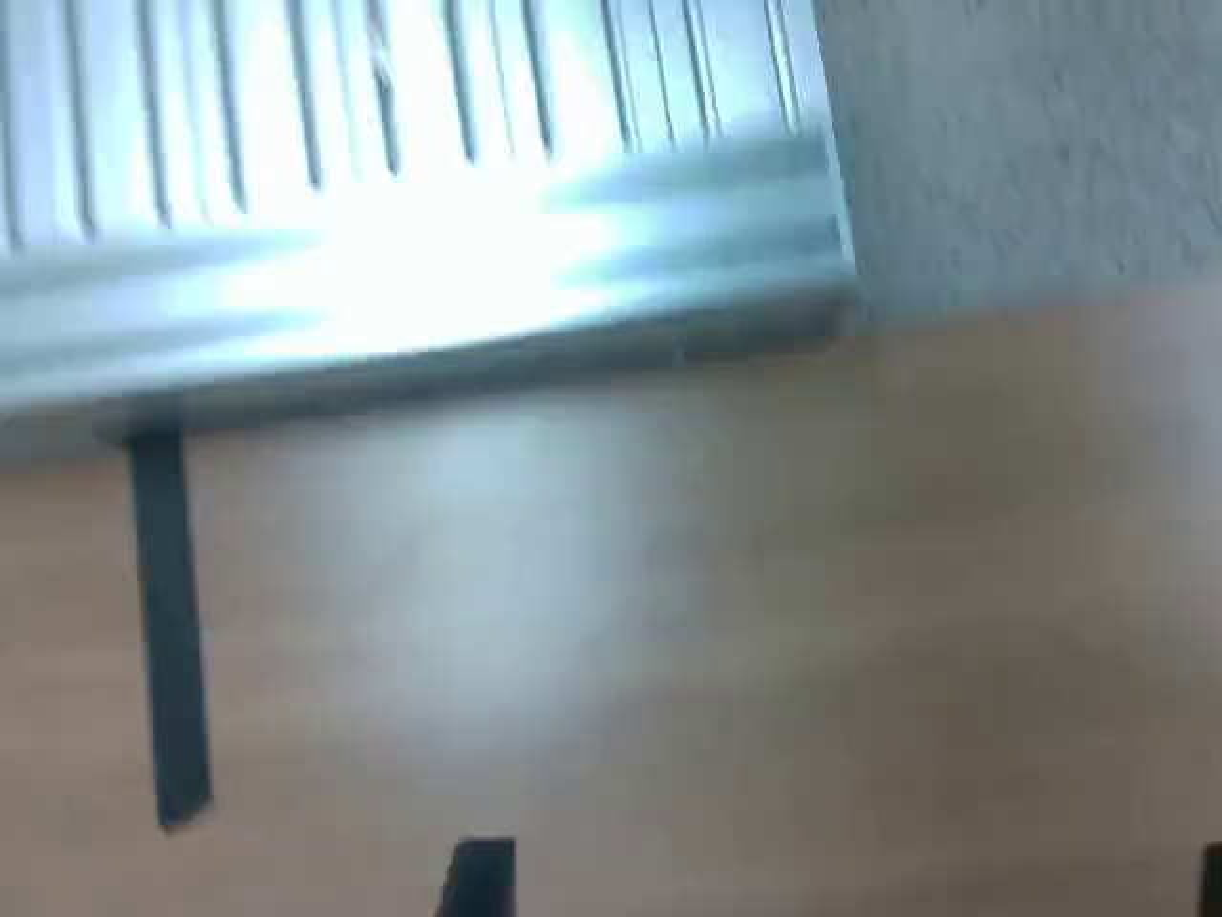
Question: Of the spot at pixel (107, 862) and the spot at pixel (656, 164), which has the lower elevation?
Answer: the spot at pixel (107, 862)

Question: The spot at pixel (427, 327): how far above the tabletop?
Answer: about 2.3 inches

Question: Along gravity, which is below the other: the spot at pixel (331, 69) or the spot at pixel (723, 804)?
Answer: the spot at pixel (723, 804)

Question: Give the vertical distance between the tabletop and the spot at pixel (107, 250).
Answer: about 2.4 inches

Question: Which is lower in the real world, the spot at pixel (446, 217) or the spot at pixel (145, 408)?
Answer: the spot at pixel (145, 408)

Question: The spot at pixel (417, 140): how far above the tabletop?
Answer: about 2.3 inches

